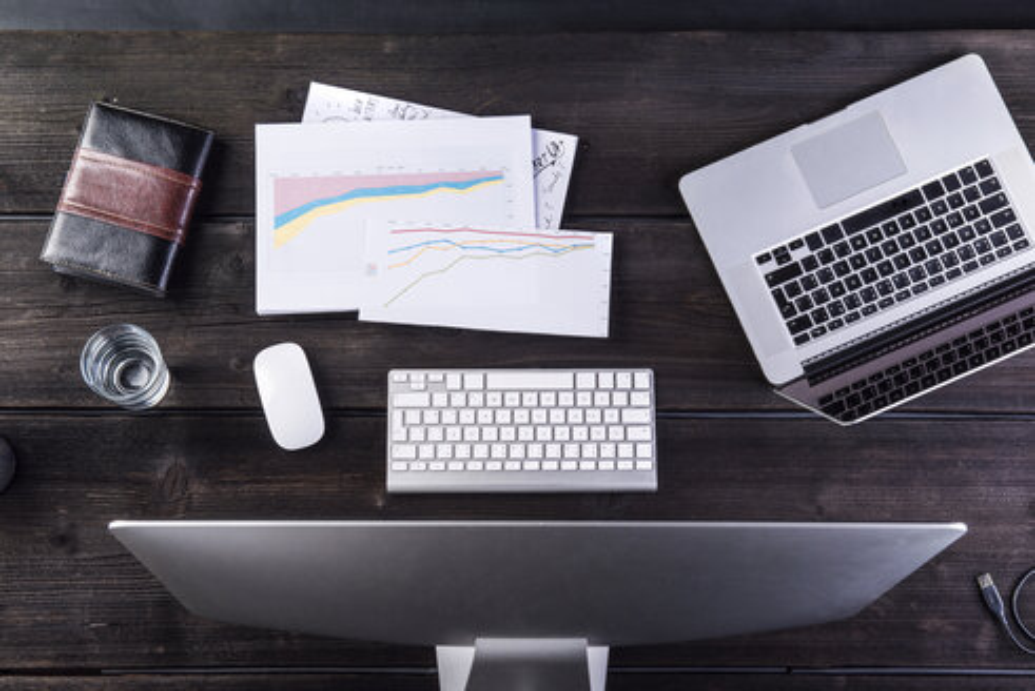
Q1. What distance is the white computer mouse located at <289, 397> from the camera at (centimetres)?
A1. The depth is 123.2 centimetres.

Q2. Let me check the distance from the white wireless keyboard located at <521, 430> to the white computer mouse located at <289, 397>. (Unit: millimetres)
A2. The distance is about 242 millimetres.

